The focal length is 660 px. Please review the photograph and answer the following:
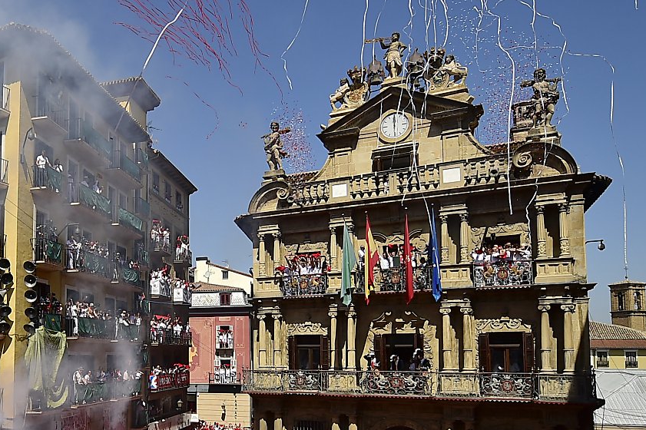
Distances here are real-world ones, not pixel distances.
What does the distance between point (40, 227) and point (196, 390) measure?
20.4 metres

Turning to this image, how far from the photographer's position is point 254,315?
2729cm

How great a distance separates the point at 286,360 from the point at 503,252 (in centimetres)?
872

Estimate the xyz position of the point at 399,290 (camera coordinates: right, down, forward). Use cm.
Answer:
(251, 295, 2595)

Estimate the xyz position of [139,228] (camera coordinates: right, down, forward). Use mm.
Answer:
(-8554, 567, 29613)

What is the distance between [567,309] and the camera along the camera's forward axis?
24.5 meters

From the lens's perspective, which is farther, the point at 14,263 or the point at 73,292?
the point at 73,292

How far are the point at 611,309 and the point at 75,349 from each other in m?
45.9

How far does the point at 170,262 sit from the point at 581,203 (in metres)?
18.3

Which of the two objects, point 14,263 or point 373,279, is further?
point 373,279

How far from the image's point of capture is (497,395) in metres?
24.2

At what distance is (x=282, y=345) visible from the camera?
26.8m

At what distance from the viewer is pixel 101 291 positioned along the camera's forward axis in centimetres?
2702

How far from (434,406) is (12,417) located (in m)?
15.1

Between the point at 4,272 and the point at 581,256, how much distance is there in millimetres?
18890

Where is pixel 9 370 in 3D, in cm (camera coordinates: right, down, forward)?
(-1070, 525, 2026)

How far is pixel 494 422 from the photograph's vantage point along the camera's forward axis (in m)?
24.6

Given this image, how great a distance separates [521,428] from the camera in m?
24.3

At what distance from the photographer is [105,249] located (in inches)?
1063

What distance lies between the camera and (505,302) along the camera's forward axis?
25.6 meters
